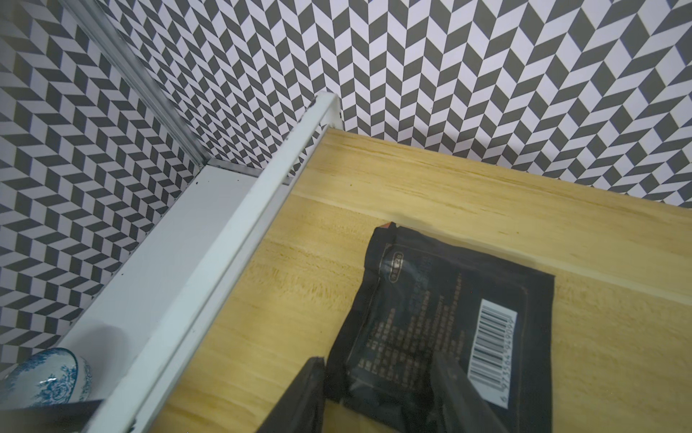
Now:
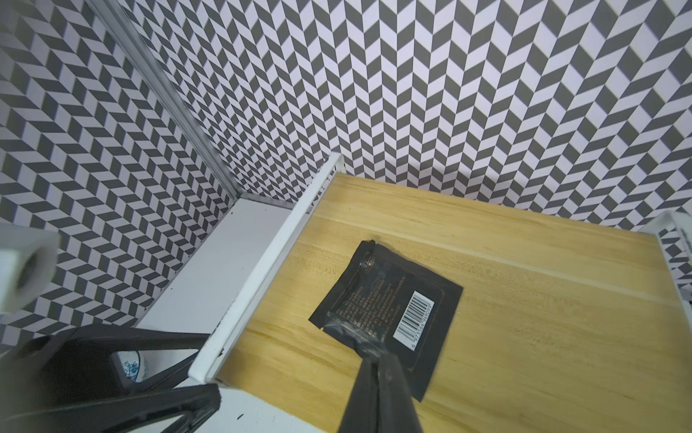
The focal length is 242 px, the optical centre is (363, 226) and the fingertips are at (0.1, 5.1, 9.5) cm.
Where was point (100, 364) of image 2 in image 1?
out of view
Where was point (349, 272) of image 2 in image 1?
[366, 287]
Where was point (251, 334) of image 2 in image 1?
[176, 417]
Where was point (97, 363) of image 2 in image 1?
out of view
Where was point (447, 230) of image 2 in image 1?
[508, 224]
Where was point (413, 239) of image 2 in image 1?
[457, 237]
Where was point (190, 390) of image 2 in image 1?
out of view
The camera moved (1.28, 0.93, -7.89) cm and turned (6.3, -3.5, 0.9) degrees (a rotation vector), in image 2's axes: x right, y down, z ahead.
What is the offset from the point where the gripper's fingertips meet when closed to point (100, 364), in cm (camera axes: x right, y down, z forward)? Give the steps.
Match in image 1: out of view, so can't triangulate
Depth by eye ~ 15.7 cm
Right of the camera ~ -17.2 cm
Down from the camera ~ 8.3 cm
Offset = (right, down, depth) - fingertips = (-17.2, 8.3, 15.7) - (0.1, 5.1, 9.5) = (-17.3, 3.2, 6.2) cm
Between the fingers? no
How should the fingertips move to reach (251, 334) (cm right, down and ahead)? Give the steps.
Match in image 1: (176, 417)
Lens distortion: small
Corrected for the turn = (176, 417) rotated by (-6.3, 3.5, -0.9) degrees = (185, 457)
Shift in y = 457 - 334 = 123 px
Pixels from centre = 457 - 226 = 231 px
Depth = (focal length * move down - pixels from centre * move ahead) / shift = (242 * 0.93 - 231 * (-7.89)) / 123 = (225.06 - (-1822.59)) / 123 = 2047.65 / 123 = 16.6 cm
Right of the camera ~ -7.8 cm
Down from the camera ~ 6.9 cm
Offset = (right, down, depth) - fingertips = (-7.8, 6.9, 16.6) - (0.1, 5.1, 9.5) = (-7.9, 1.8, 7.1) cm
Between the fingers? no
